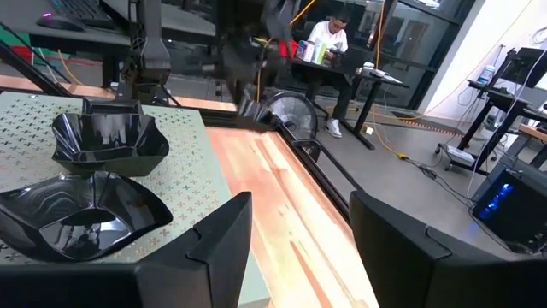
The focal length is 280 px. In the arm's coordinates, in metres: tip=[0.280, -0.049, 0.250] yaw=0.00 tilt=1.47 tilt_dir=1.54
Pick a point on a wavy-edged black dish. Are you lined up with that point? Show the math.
Wavy-edged black dish: at (116, 144)
Spot straight below the gripper: below the image
Error right in the image ≈ -0.164 m
Error up in the image ≈ 0.173 m
Image right, in the arm's axes = (cos(yaw), sin(yaw)) = (cos(0.00), sin(0.00)) = (1.000, 0.000)
Image up, in the arm's axes = (-sin(yaw), cos(yaw)) = (0.000, 1.000)
Move = error right * image right + error up * image up = -0.164 * (1.000, 0.000) + 0.173 * (0.000, 1.000) = (-0.164, 0.173) m
Target = tip + move = (0.280, -0.049) + (-0.164, 0.173) = (0.116, 0.124) m
Distance to move = sqrt((-0.164)^2 + 0.173^2) = 0.238 m
Lined up (within 0.02 m)? 0.238 >= 0.02, so no
